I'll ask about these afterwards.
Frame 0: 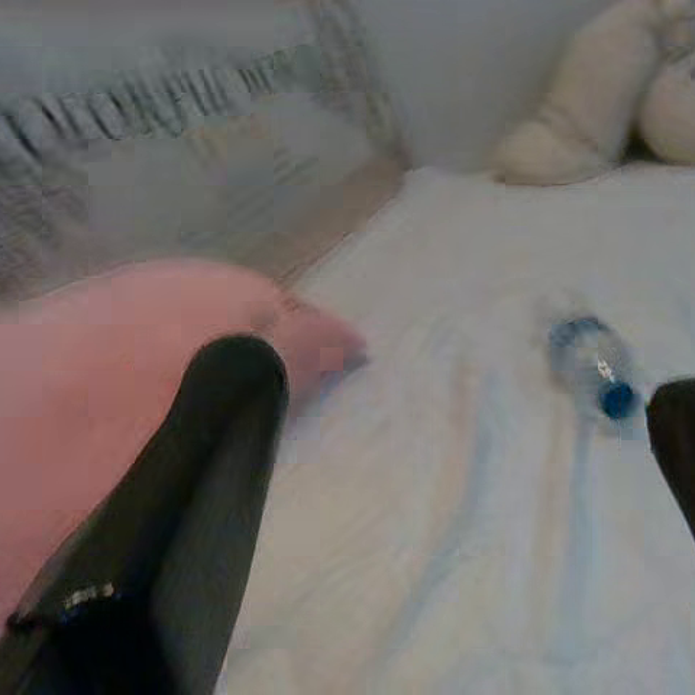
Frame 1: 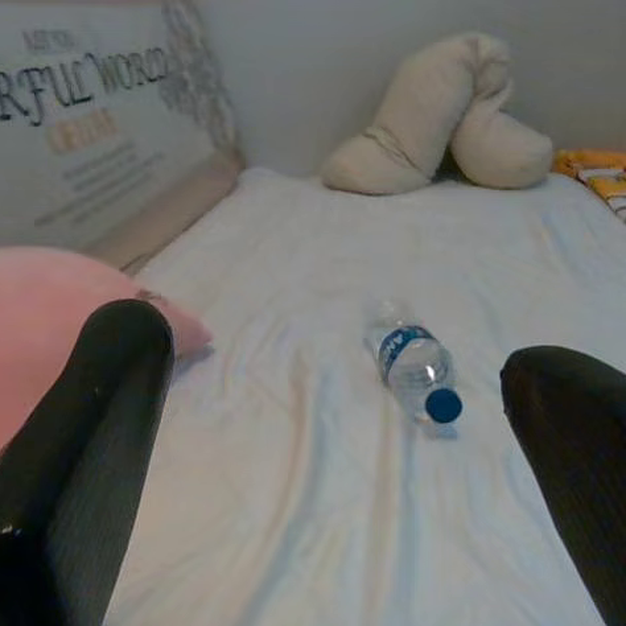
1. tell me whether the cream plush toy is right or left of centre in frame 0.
Right
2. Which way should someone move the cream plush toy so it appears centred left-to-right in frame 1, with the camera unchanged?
Left
